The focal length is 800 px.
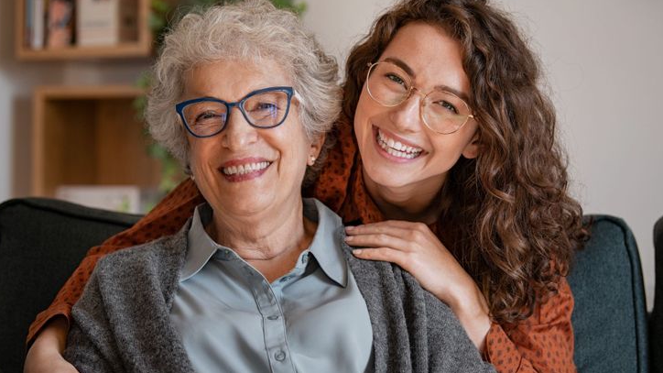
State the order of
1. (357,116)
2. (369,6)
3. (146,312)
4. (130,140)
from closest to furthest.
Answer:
(146,312) → (357,116) → (369,6) → (130,140)

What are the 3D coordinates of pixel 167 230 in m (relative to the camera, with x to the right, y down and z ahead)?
(-0.37, 0.10, 1.82)

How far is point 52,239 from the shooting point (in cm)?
190

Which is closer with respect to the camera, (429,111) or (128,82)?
(429,111)

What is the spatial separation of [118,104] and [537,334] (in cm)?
258

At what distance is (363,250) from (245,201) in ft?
0.83

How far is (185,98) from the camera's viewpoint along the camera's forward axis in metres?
1.58

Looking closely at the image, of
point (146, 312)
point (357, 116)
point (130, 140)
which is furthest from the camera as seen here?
point (130, 140)

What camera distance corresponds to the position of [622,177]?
275 centimetres

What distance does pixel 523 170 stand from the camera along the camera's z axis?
1681 millimetres

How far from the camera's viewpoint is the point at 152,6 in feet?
10.7

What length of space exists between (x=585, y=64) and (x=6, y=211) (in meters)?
1.93

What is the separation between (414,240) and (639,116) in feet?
4.78

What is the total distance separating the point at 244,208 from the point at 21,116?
2.56m

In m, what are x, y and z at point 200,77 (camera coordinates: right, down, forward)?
(-0.25, -0.21, 1.54)

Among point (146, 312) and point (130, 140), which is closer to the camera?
point (146, 312)

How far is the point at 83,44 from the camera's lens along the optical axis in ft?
11.0

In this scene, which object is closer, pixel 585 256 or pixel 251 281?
pixel 251 281

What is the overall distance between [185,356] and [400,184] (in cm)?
58

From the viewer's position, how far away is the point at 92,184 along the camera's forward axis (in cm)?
378

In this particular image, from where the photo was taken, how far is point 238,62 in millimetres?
1524

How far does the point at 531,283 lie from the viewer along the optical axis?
1.65 meters

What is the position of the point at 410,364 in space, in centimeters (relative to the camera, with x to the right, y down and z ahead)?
(14, 32, 145)
